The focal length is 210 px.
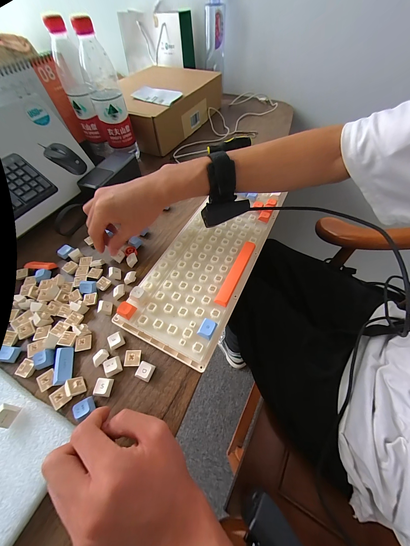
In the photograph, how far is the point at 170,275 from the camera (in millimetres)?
296

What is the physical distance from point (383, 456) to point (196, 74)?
1.03 meters

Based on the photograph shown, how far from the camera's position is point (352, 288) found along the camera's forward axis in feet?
1.55

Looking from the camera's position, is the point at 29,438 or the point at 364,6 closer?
the point at 29,438

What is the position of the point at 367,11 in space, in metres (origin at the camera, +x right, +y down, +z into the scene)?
(0.529, -0.853, 0.679)

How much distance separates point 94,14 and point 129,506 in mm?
1742

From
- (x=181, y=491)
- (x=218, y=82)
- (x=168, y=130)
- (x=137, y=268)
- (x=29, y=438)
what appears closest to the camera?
(x=181, y=491)

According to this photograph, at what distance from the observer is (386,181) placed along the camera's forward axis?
9.78 inches

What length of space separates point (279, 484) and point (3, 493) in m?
0.44

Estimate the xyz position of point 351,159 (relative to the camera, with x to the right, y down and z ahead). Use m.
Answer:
(0.180, -0.140, 0.256)

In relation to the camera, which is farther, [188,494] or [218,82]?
[218,82]

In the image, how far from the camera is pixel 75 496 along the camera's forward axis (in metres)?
0.15

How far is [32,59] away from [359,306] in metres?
0.83

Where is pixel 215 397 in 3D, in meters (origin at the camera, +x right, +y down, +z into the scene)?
(0.045, 0.524, 0.873)

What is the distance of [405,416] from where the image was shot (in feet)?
0.98

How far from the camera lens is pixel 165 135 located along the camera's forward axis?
0.52m

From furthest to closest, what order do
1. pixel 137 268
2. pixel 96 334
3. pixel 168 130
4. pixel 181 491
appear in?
pixel 168 130
pixel 137 268
pixel 96 334
pixel 181 491

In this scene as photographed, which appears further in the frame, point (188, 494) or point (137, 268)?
point (137, 268)

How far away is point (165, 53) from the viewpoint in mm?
745

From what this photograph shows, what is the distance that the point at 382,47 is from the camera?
2.897 ft

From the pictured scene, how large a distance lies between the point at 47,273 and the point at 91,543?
30.4cm

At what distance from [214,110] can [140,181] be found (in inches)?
22.39

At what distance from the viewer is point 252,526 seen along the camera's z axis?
174 millimetres
